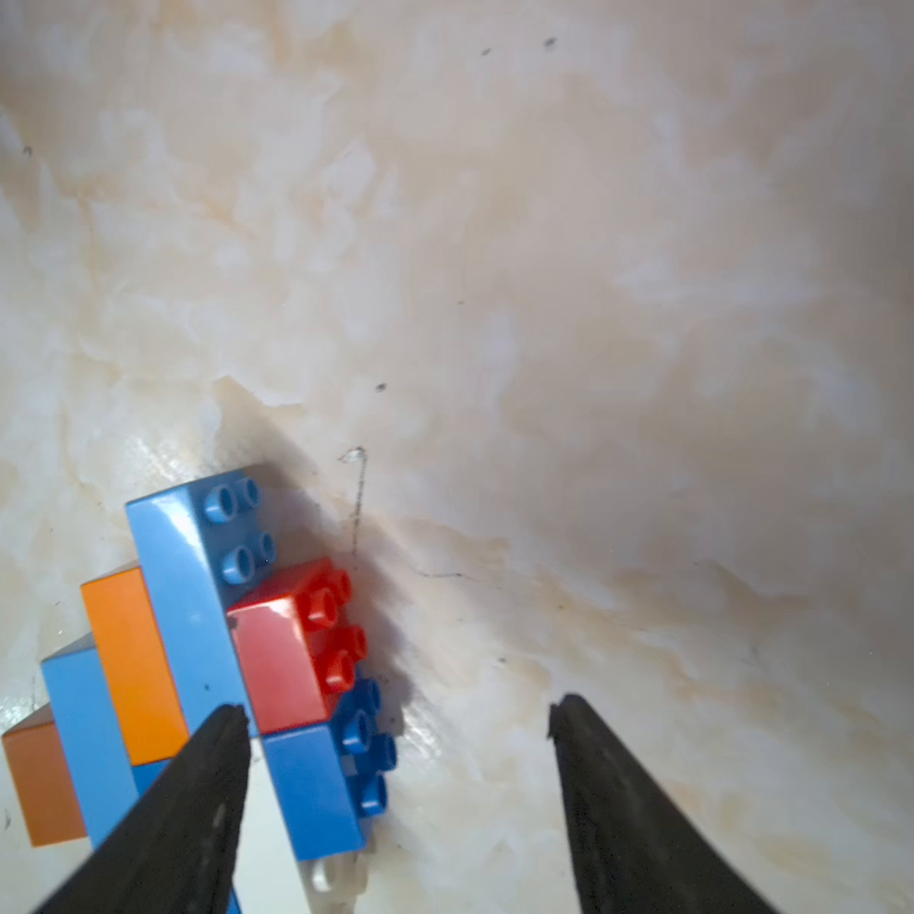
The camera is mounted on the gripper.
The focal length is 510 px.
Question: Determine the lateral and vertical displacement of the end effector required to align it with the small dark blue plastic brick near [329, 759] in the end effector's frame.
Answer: Left: 0.020 meters, down: 0.038 meters.

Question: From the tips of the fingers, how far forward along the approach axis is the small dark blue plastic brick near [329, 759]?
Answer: 0.021 meters.

